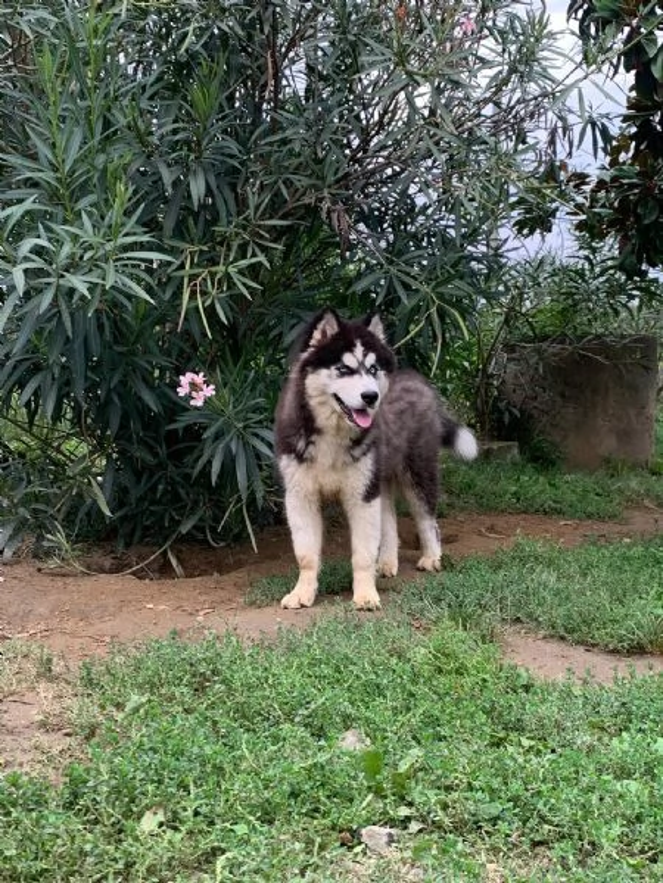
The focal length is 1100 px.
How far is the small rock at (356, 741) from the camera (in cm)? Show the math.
Endpoints: (338, 742), (370, 742)
Actual size ≈ 10.6 cm
Size in the image = 370 - 338 = 32 px
Depth = focal length * actual size / size in the image = 1100 * 10.6 / 32 = 364.4 cm
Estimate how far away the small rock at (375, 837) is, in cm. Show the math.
Endpoints: (360, 839), (395, 839)
Actual size ≈ 9.7 cm
Size in the image = 395 - 360 = 35 px
Depth = focal length * actual size / size in the image = 1100 * 9.7 / 35 = 304.9 cm
